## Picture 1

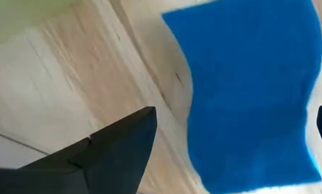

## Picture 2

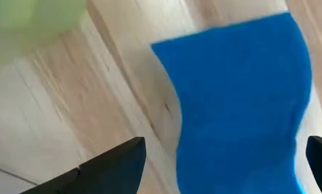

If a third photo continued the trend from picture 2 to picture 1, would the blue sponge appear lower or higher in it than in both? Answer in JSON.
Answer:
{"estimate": "higher"}
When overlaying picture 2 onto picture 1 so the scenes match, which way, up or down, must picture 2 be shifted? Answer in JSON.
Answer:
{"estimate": "up"}
